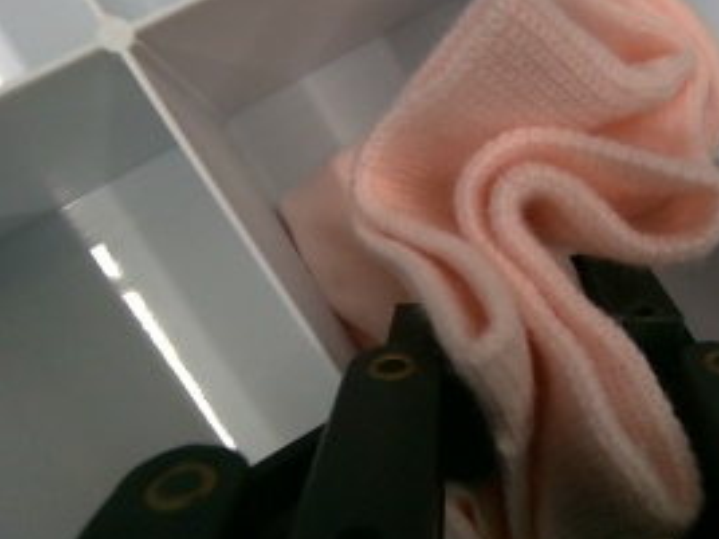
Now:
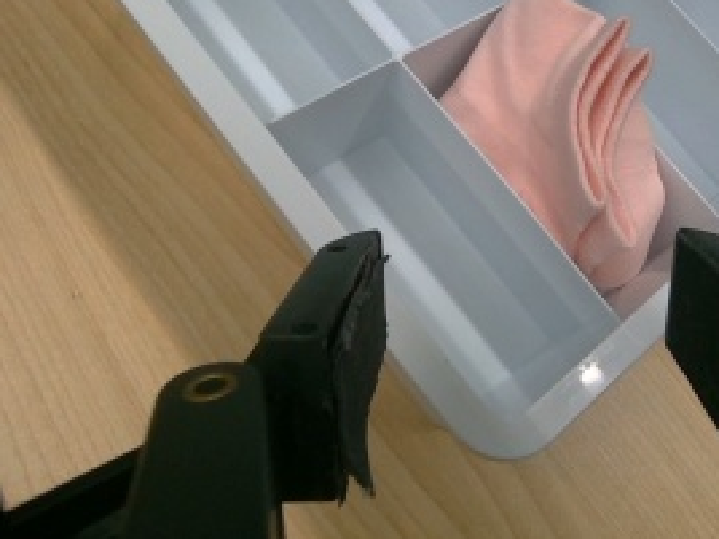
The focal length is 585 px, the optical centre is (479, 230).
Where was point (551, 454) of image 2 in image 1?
out of view
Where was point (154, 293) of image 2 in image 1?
out of view
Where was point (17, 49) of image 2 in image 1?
out of view
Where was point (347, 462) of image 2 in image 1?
on the gripper
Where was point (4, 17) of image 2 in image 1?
out of view
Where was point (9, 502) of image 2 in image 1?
out of view
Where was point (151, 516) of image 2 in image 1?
on the gripper
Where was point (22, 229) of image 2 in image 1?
out of view
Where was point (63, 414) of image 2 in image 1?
out of view
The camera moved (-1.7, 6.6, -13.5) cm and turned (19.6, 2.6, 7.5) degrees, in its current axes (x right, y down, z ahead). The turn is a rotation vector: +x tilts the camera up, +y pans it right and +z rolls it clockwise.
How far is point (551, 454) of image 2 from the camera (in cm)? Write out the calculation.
In image 1: out of view, so can't triangulate
Estimated depth ~ 21.7 cm
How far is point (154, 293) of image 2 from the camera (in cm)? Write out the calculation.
In image 1: out of view, so can't triangulate
Estimated depth ~ 20.4 cm
